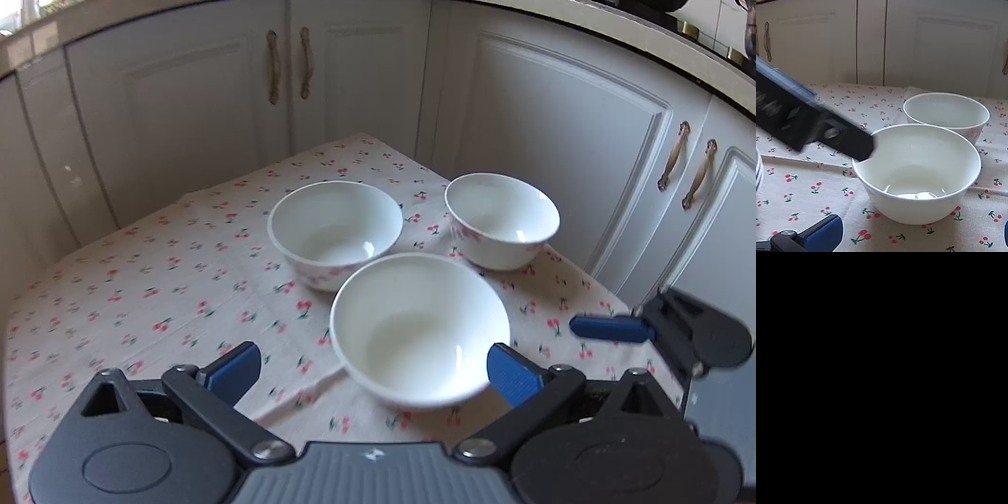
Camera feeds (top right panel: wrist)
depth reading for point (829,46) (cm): 75.9
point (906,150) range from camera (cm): 26.3
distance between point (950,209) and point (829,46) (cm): 68.8
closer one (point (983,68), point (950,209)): point (950,209)
